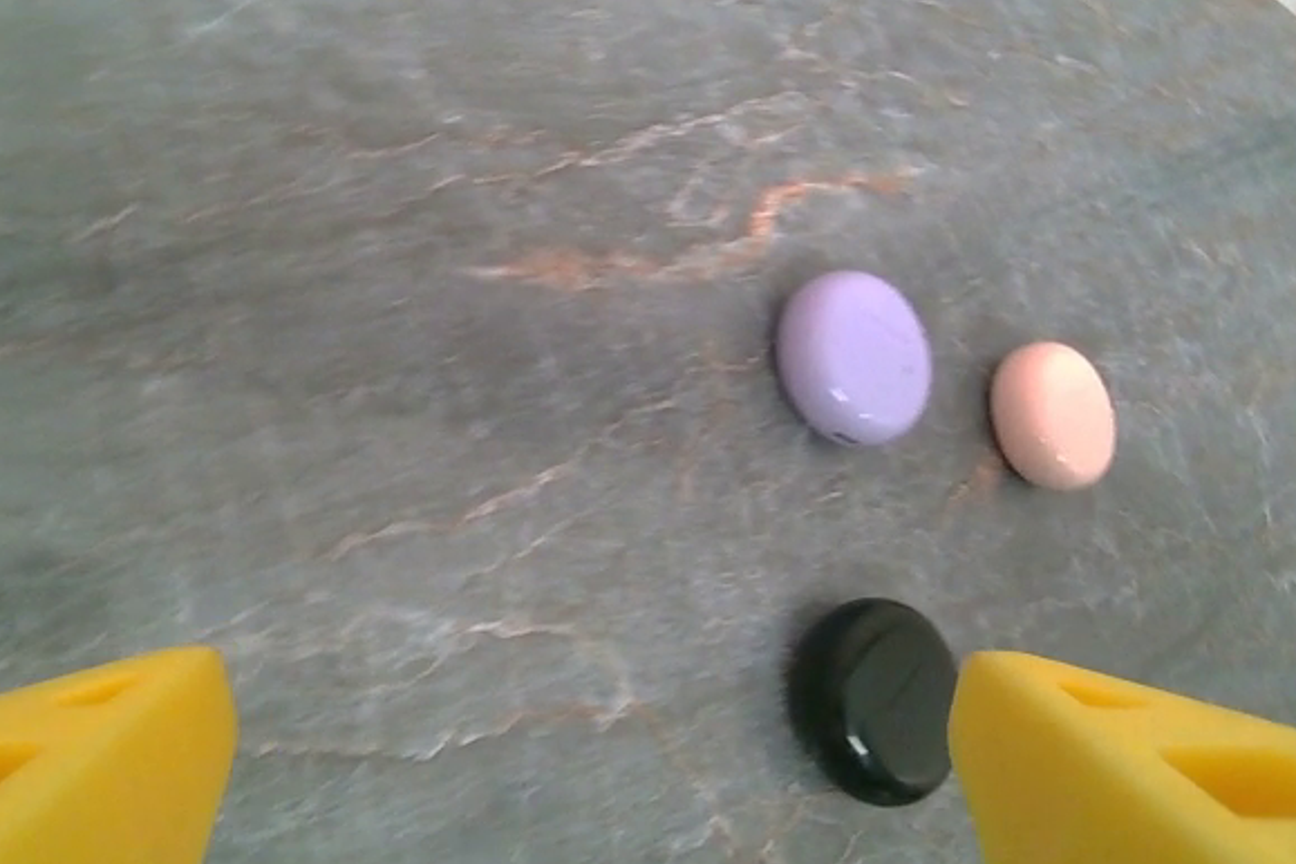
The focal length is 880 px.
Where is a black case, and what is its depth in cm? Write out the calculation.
Position in the image: (876, 697)
Edges: (863, 799), (877, 598)
Size in pixels = sqrt((877 - 863)^2 + (799 - 598)^2) = 201 px
Real size: about 4.7 cm
Depth = focal length * real size / size in pixels = 880 * 4.7 / 201 = 20.6 cm
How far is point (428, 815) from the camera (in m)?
0.168
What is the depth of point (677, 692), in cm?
20.4
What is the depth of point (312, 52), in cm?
19.5
